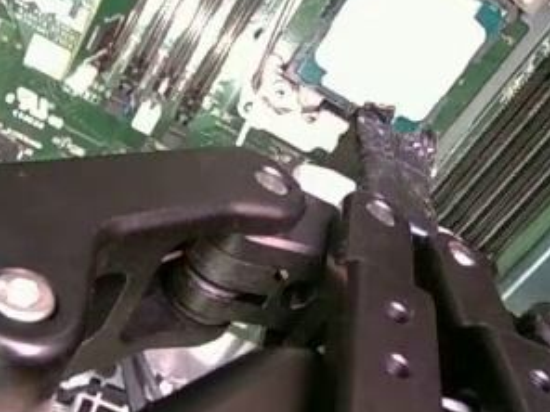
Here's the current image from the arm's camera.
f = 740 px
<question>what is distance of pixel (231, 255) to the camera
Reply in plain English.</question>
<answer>That's 10.7 centimeters.</answer>
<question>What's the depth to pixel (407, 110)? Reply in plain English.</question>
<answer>Approximately 24.1 centimeters.</answer>
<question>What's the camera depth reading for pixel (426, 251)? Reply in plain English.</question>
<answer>That's 12.4 centimeters.</answer>
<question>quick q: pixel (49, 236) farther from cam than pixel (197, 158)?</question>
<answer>no</answer>
